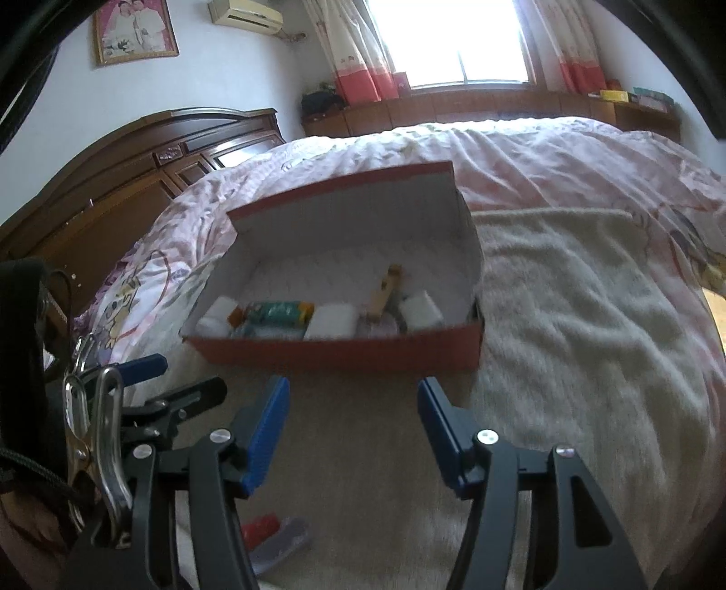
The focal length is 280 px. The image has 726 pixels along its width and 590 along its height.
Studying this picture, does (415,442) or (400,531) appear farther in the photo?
(415,442)

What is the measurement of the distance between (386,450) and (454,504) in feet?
0.20

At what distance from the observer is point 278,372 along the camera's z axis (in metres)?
0.24

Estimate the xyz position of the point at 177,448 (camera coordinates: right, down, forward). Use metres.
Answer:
(-0.172, 0.137, 0.211)

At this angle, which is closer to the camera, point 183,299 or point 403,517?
point 403,517

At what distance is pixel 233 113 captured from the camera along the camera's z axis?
1.28 metres

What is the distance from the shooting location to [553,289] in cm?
19.7

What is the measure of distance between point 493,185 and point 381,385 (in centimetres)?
32.3

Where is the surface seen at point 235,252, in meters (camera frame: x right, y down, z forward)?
(-0.151, -0.076, 0.336)

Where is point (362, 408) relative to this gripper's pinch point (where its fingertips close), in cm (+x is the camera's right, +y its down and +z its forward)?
(0.7, 3.5, 6.4)

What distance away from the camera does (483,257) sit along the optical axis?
178mm

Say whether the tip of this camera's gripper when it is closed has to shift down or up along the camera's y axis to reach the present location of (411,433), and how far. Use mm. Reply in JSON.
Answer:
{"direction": "down", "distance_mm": 45}

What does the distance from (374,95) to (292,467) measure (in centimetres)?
264.1

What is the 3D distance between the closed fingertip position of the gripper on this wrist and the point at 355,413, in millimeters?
73

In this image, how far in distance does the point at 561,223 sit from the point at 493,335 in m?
0.18

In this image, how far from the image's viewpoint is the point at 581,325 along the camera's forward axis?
6.44 inches

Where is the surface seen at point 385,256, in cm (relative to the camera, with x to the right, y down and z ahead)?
(3.6, -5.8, 29.2)

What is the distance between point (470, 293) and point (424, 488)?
160 mm

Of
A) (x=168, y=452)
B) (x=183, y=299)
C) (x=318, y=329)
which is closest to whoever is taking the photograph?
(x=168, y=452)

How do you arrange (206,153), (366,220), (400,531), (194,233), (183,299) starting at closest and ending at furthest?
(400,531) → (366,220) → (183,299) → (194,233) → (206,153)

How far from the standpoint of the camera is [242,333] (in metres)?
0.25

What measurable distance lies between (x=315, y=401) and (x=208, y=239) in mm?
574

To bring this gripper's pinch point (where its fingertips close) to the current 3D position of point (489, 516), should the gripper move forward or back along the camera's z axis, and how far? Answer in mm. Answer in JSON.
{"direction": "back", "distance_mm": 85}

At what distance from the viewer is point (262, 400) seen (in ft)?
0.31

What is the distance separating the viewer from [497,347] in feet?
0.61

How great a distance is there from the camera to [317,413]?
201mm

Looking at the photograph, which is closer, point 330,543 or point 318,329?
point 330,543
